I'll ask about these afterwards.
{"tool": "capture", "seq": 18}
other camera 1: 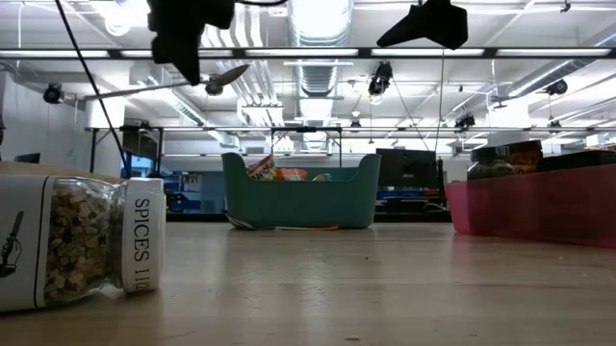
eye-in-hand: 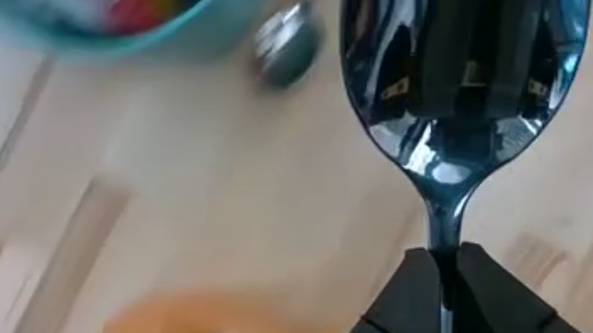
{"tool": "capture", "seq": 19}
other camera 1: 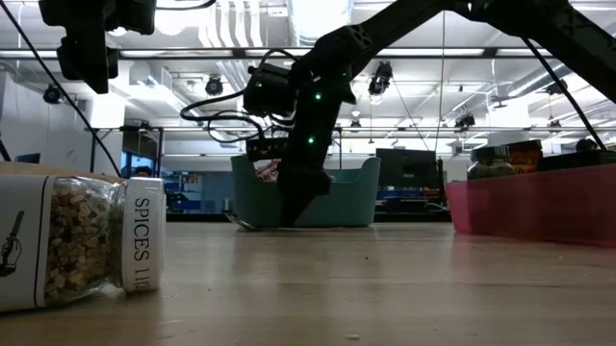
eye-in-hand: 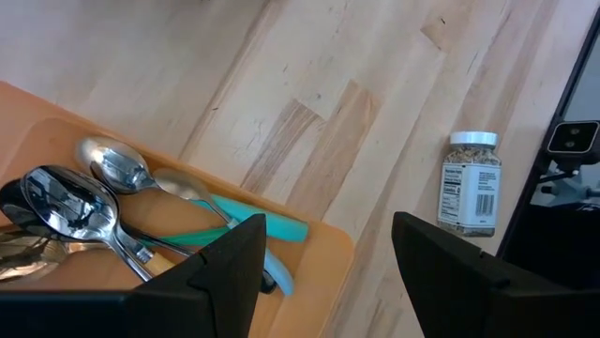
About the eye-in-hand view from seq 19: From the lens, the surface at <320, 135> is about 287 mm away.
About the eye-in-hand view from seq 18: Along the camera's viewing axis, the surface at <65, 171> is 317 mm out.
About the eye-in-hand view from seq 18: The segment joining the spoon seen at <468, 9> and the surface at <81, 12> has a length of 181 mm.
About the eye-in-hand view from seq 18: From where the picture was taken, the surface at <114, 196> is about 314 mm away.
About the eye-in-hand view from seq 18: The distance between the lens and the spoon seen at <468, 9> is 91 mm.
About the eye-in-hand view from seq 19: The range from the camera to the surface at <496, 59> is 359 mm.
